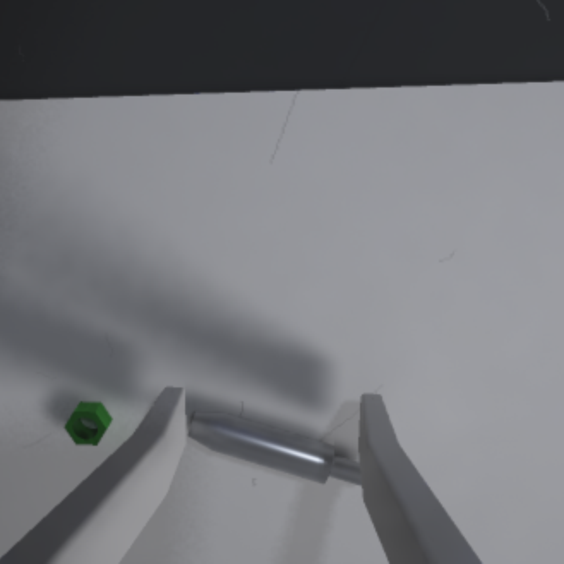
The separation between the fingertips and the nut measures 52 millimetres.
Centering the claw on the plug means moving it 0 millimetres to the left and 8 millimetres down.
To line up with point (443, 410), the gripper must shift right.
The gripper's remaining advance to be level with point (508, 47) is 10 millimetres.
